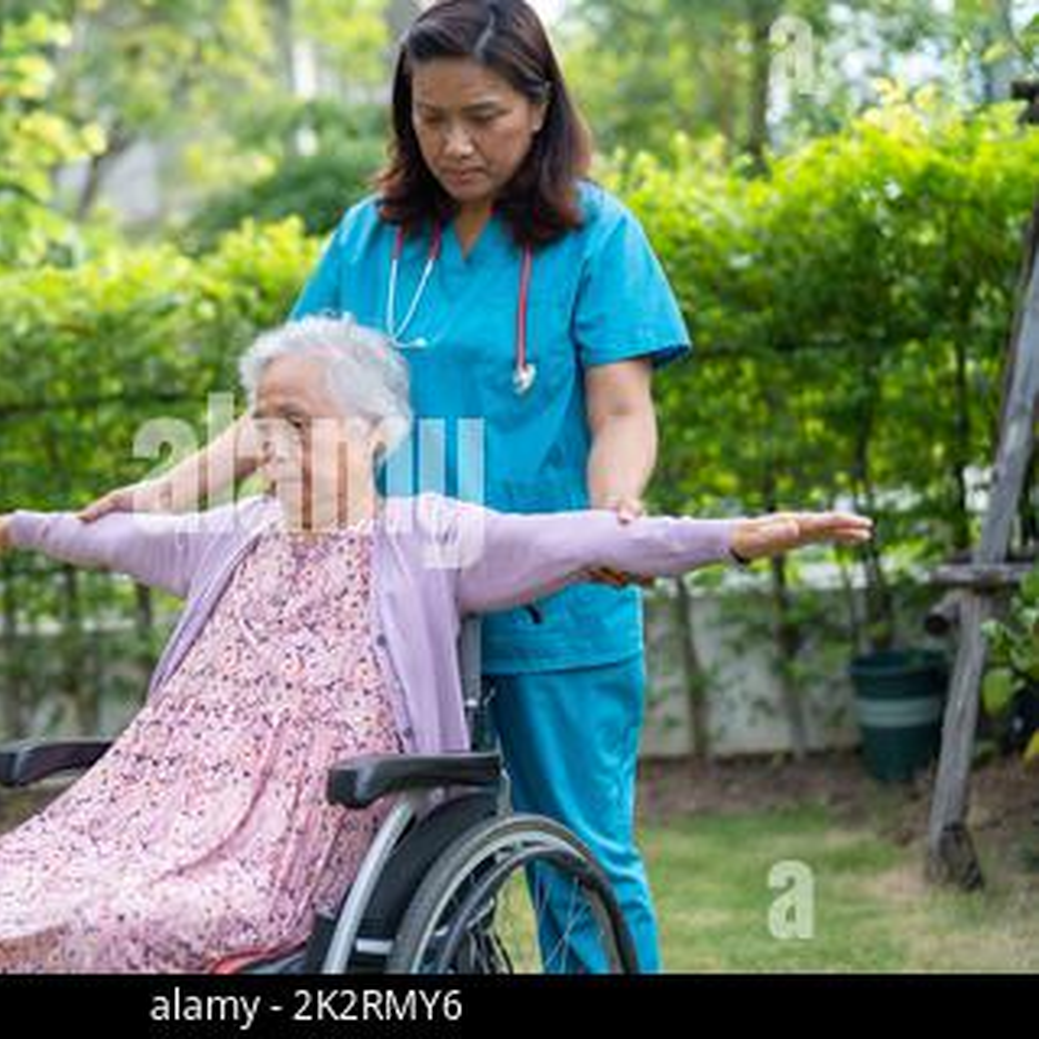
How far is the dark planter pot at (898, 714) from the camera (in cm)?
563.7
